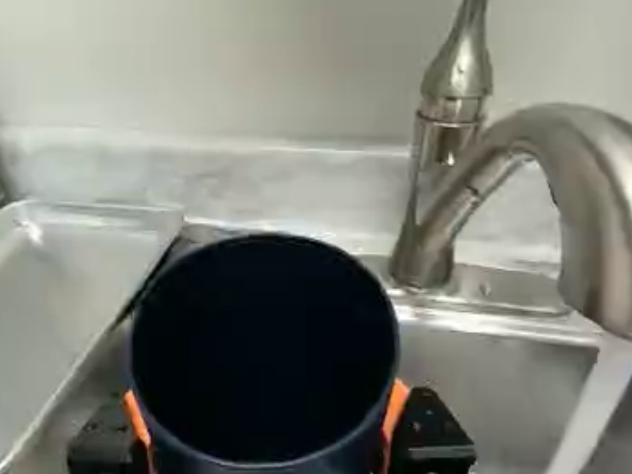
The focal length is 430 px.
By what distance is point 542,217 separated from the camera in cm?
45.0

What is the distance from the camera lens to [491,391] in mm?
399

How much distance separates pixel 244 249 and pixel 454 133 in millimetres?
227

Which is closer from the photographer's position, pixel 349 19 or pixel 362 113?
pixel 349 19

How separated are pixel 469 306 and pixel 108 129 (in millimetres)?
424

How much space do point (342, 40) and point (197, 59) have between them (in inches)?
5.58

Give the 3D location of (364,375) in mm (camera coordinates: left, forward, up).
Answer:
(-16, 142, -46)

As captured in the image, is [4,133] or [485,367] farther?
[4,133]

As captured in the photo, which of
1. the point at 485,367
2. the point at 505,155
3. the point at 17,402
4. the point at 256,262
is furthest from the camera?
the point at 485,367

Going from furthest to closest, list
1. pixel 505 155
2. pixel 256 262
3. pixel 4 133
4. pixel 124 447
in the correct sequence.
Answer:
pixel 4 133 → pixel 505 155 → pixel 256 262 → pixel 124 447

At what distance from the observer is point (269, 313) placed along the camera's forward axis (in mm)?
152

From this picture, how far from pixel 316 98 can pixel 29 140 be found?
33.7 centimetres

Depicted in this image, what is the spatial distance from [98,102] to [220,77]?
14.9 centimetres

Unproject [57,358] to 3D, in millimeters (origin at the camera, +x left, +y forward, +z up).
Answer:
(216, 333, -101)

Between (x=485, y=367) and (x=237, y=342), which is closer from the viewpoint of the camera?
(x=237, y=342)

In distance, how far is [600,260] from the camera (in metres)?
0.155

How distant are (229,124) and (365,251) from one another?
197 mm

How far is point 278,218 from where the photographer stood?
49.2 centimetres

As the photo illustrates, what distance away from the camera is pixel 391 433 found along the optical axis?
12.7 cm

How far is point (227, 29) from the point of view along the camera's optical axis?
1.393 feet

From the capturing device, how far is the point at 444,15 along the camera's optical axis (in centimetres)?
39.9

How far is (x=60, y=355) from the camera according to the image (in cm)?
33.6

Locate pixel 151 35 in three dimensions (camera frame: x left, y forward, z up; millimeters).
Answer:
(161, 435, 195)
